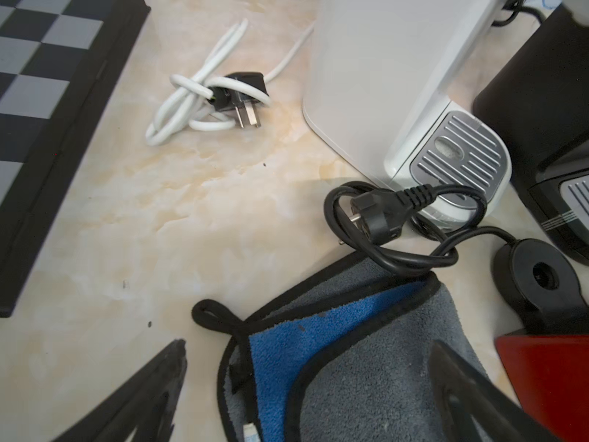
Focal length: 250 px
Question: how much do we shift the wrist sideways to center the fingers on the black strip at (411, 302)
(in cm) Number only. Use signs: + is right.
Answer: 6.8

Question: Please state the horizontal and vertical adjustment that aligns the gripper's axis with the chessboard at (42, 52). (in cm) Number only. Positive means right and down.
Answer: -21.7, -10.8

Question: camera view, up or down, to get the fingers pointed at the white machine at (391, 51)
Answer: up

